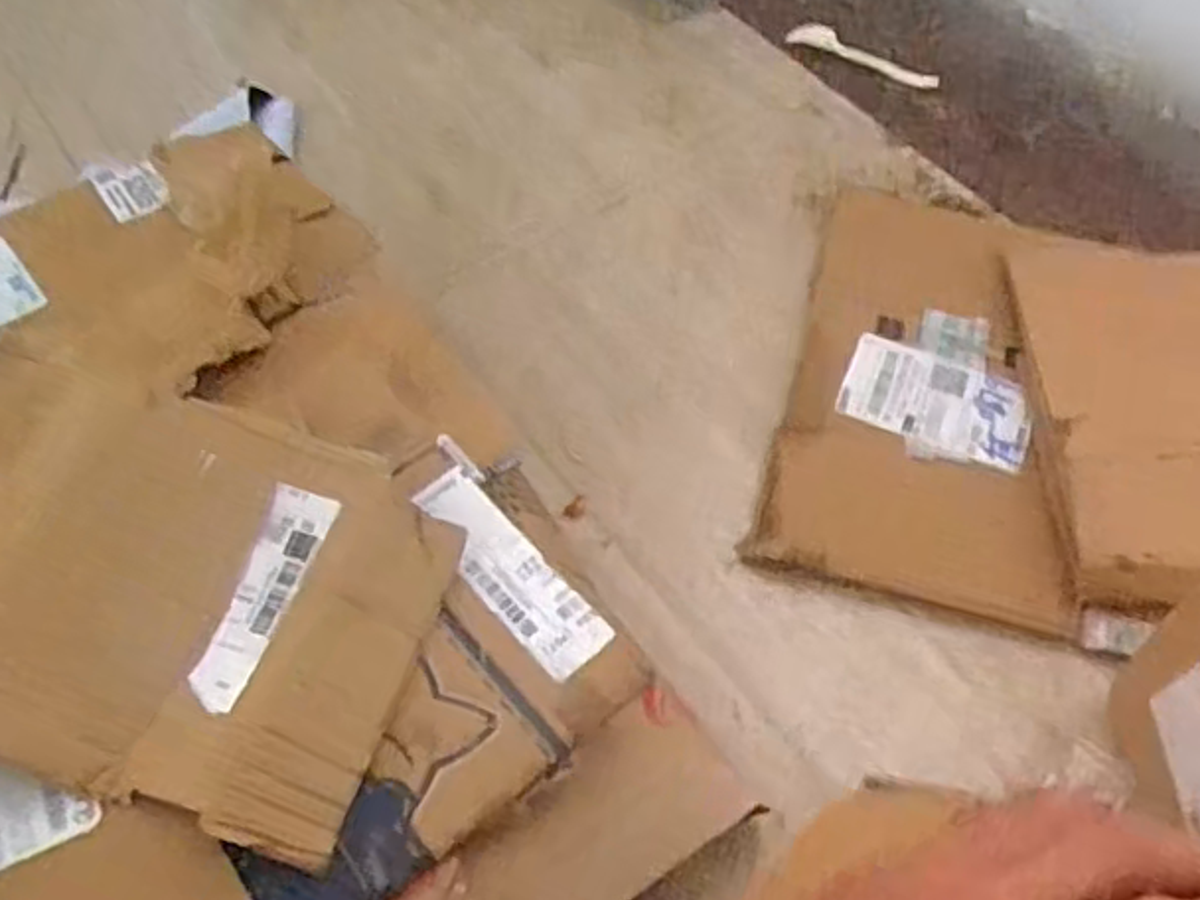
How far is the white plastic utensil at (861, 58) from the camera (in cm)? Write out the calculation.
Endpoints: (789, 30), (939, 82)
Physical span ≈ 14.5 cm
Span in the image = sqrt((939 - 789)^2 + (82 - 30)^2) = 159 px
Focal length ≈ 1110 px
Depth = focal length * physical span / span in the image = 1110 * 14.5 / 159 = 101.2 cm
